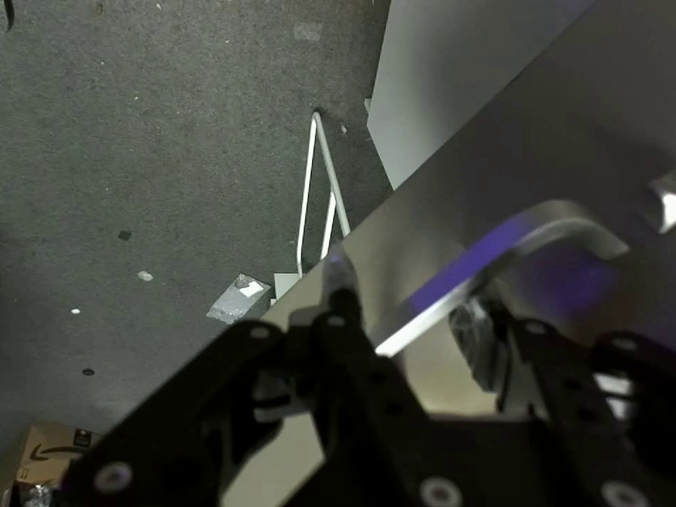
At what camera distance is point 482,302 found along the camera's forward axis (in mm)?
153

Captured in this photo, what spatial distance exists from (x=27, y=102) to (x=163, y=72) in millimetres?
317

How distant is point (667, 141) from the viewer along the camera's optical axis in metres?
0.166

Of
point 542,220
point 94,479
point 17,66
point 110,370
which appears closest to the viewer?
point 94,479

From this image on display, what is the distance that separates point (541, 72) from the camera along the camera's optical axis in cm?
20.8

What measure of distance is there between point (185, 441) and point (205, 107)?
4.046 feet

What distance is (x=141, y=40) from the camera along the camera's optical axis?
3.564 ft

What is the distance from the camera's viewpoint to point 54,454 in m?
2.189

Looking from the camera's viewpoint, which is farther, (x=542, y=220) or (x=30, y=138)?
(x=30, y=138)

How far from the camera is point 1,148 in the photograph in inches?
46.77

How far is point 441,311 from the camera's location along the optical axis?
160 millimetres

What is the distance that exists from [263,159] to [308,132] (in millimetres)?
139

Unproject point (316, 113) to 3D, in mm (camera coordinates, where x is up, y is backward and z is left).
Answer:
(344, -1266, 54)

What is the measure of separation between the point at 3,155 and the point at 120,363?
972 mm

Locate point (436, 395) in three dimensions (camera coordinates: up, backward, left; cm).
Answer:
(-5.1, -19.0, -3.5)

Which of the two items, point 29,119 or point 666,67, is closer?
point 666,67

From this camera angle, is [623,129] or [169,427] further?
[623,129]

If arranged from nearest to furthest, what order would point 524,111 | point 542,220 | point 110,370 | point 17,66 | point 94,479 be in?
point 94,479, point 542,220, point 524,111, point 17,66, point 110,370

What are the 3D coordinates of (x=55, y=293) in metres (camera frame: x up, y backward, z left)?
(-0.127, -1.586, 0.901)

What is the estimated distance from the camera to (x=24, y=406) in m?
2.019

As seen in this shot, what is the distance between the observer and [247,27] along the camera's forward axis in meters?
1.111

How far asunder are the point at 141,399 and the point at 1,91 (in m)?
1.427

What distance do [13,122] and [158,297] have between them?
0.710 meters
